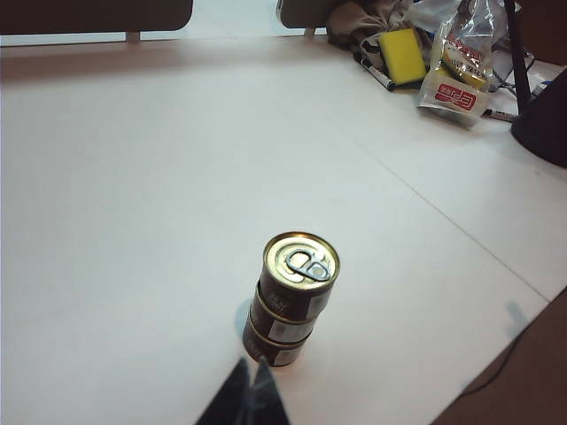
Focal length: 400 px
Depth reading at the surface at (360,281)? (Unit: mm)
The camera is separated from the surface at (360,281) by 419 mm.
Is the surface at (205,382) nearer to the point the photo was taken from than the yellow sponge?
yep
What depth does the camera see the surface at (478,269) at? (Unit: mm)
The surface at (478,269) has a depth from the camera of 477 mm.
